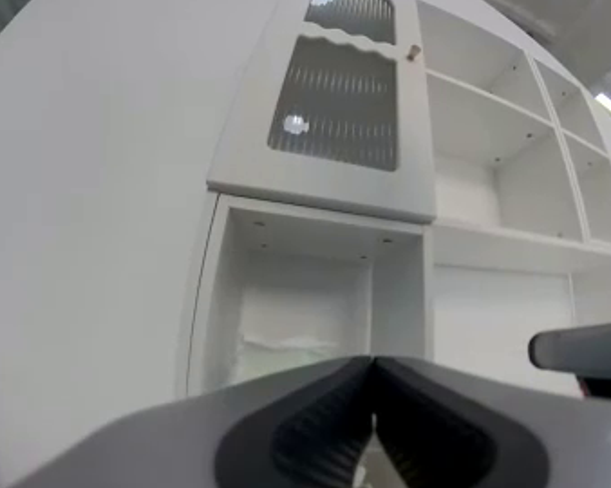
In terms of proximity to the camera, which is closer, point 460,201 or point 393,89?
point 393,89

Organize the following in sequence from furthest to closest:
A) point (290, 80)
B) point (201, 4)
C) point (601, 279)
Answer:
point (201, 4) → point (601, 279) → point (290, 80)

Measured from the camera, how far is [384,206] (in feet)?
1.095

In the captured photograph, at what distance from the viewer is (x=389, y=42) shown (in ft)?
1.399

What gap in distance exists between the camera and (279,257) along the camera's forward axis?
56.3 centimetres

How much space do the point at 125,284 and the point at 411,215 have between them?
528mm

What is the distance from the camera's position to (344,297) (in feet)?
1.825

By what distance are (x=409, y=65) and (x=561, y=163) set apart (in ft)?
1.438

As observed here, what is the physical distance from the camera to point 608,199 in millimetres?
491

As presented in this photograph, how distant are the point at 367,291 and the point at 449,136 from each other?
44.5 centimetres

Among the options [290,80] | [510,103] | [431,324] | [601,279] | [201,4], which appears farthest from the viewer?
[201,4]

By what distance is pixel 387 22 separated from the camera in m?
0.446

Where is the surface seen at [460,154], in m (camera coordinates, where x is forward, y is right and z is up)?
(0.658, 0.429, 0.252)

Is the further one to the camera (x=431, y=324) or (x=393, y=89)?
(x=393, y=89)

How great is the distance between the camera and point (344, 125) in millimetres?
366

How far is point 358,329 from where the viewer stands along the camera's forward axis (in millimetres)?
541

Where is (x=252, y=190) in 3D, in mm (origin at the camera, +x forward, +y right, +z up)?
(329, -65, 63)

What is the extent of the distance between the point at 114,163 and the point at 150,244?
22.1cm

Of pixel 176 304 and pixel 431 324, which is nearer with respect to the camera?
pixel 431 324

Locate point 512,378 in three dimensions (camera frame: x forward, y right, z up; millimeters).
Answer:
(538, 509, -364)

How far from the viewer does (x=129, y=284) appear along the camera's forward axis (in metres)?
0.502

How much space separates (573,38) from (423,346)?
7.054 m

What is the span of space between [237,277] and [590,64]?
6.732 m
